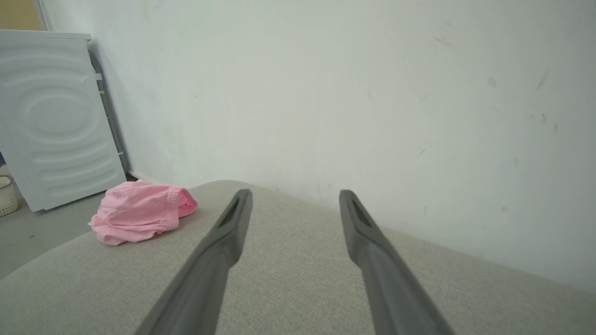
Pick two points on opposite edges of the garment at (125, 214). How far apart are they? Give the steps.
Physical size ≈ 16.6 cm
Opposite edges: (92, 227), (187, 191)
Size in pixels = √((187 - 92)² + (227 - 191)²) = 102 px
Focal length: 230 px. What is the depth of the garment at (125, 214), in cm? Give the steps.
Depth = focal length × physical size / size in pixels = 230 × 16.6 / 102 = 37.4 cm
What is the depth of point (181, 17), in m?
0.735
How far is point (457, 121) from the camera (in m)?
0.397
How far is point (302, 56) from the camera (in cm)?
53.1
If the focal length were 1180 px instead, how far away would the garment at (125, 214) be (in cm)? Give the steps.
Depth = focal length × physical size / size in pixels = 1180 × 16.6 / 102 = 192.0 cm
